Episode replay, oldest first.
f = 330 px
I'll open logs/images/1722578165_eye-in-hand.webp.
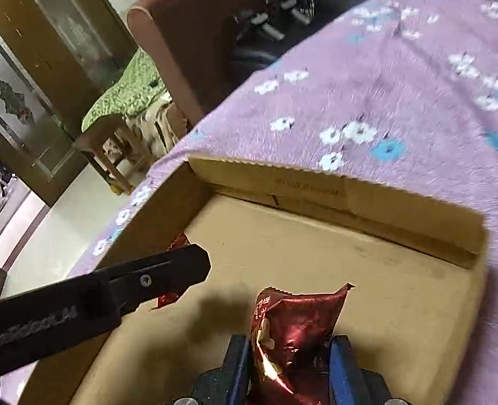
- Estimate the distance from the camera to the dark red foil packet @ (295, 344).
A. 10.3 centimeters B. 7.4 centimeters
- A
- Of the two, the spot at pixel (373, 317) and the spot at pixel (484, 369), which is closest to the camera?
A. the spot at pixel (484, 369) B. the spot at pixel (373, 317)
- A
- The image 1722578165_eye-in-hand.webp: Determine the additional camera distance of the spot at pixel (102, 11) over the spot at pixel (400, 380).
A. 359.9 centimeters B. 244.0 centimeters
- B
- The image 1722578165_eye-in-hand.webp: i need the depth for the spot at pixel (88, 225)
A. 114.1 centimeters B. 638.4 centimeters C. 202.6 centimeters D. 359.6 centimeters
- C
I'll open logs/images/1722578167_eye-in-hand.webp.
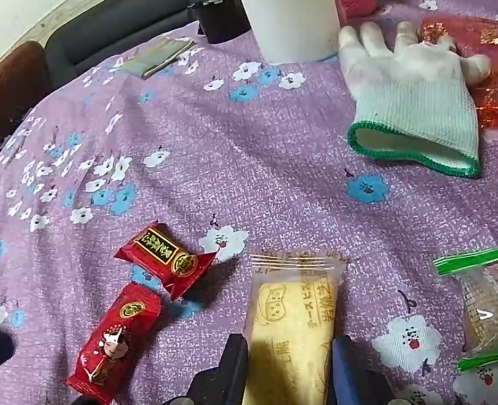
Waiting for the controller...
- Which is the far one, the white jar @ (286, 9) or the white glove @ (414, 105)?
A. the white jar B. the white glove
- A
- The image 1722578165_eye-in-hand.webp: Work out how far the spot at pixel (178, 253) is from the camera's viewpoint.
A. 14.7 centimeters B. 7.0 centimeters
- A
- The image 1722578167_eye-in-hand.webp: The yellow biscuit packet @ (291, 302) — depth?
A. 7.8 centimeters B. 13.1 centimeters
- B
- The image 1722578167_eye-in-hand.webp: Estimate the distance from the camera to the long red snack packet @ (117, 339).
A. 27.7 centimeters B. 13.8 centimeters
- B
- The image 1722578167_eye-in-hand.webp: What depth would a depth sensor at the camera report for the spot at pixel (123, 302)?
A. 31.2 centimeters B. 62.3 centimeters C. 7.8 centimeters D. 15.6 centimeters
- D
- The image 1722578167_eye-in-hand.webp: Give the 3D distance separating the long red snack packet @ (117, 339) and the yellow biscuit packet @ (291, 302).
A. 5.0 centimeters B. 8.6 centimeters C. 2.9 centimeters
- B
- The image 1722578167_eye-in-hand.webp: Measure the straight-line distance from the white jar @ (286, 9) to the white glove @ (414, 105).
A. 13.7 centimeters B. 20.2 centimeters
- A
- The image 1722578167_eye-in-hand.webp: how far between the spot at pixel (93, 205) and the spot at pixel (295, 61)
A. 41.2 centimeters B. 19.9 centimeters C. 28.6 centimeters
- B
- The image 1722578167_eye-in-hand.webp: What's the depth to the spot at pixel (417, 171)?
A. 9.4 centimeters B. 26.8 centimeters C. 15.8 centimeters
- C
